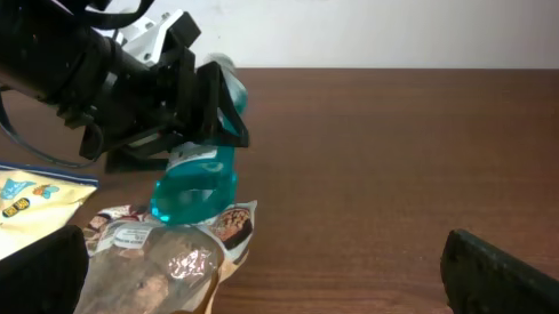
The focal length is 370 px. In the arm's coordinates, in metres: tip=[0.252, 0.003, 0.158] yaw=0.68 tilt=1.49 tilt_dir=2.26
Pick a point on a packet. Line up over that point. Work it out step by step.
Packet: pixel (8, 204)
Where the gripper would land: below the picture
Error right in the picture ≈ -0.209 m
Error up in the picture ≈ 0.154 m
Picture right, in the arm's axes = (cos(yaw), sin(yaw)) = (cos(0.68), sin(0.68)) = (0.778, 0.629)
Picture up, in the arm's axes = (-sin(yaw), cos(yaw)) = (-0.629, 0.778)
Move = error right × picture right + error up × picture up = -0.209 × (0.778, 0.629) + 0.154 × (-0.629, 0.778) = (-0.259, -0.012) m
New position = tip + move = (0.252, 0.003) + (-0.259, -0.012) = (-0.007, -0.009) m
Distance to move = √((-0.259)² + (-0.012)²) = 0.259 m
Lined up to begin with (within 0.02 m)? 0.259 ≥ 0.02, so no
